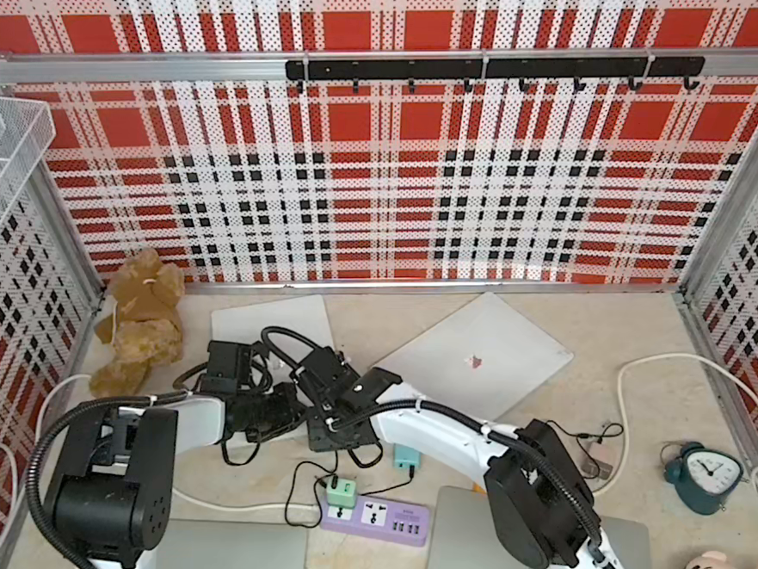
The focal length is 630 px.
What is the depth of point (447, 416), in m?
0.68
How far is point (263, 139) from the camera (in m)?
1.03
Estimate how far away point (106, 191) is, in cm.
110.0
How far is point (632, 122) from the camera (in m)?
1.01
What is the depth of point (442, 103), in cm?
98.5
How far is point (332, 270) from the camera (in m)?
1.27
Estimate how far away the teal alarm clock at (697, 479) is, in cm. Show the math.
Opposite edges: (690, 511), (704, 447)
Physical size ≈ 10.0 cm
Size in pixels = sqrt((704 - 690)^2 + (511 - 447)^2) = 66 px
Distance = focal length * physical size / size in pixels = 630 * 10.0 / 66 = 95.5 cm
